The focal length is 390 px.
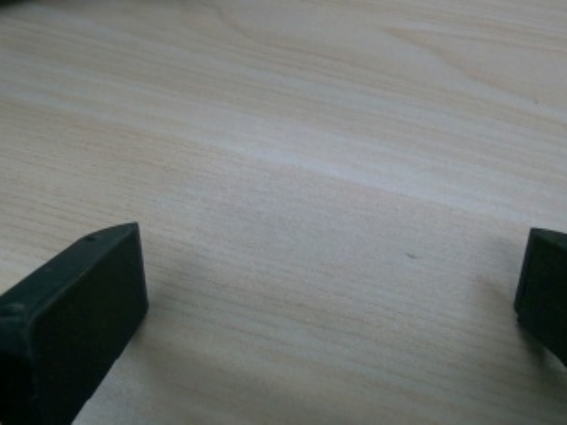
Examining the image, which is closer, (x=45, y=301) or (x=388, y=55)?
(x=45, y=301)

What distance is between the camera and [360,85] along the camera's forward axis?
0.223ft

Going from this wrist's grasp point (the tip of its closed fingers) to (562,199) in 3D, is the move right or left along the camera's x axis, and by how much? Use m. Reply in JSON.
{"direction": "right", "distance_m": 0.031}

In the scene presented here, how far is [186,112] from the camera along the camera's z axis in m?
0.066

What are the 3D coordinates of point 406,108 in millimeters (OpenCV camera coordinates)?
(21, -18, 65)

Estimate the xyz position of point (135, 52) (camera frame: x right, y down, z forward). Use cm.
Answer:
(-2.8, -3.0, 7.3)

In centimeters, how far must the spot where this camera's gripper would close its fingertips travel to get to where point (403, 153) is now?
5.4

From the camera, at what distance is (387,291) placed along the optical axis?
0.051 meters

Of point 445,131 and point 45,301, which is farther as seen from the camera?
point 445,131

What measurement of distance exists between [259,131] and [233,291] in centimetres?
2.7

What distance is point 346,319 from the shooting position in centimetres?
4.9

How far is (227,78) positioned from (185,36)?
1.5cm

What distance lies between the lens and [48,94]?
6.8 cm

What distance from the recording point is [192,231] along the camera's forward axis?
55 millimetres

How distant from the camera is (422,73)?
69 millimetres

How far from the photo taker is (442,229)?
0.055 metres

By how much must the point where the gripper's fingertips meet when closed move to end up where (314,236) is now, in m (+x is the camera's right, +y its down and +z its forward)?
(-0.007, -0.003, -0.058)

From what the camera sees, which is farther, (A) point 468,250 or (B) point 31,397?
(A) point 468,250

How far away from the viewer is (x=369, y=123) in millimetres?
64

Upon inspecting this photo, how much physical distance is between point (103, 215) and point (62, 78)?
3.1cm

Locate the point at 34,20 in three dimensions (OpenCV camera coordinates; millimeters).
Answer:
(-50, -38, 78)

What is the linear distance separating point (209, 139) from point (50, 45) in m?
0.040
